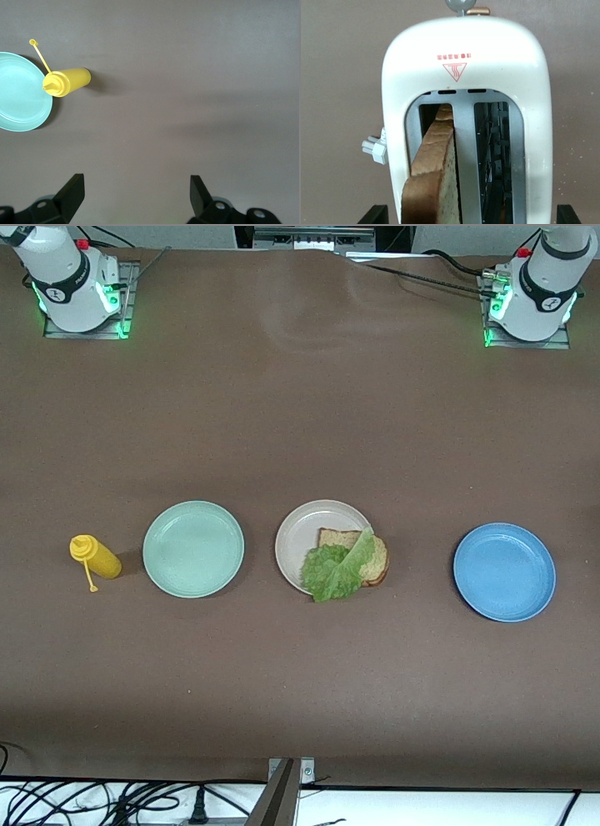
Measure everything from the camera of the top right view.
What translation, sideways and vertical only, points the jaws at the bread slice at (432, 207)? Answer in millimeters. 21 millimetres left and 7 millimetres up.
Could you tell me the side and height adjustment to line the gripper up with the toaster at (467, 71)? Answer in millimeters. 7 millimetres left and 81 millimetres up.
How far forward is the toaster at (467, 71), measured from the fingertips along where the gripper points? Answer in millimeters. 41 millimetres.
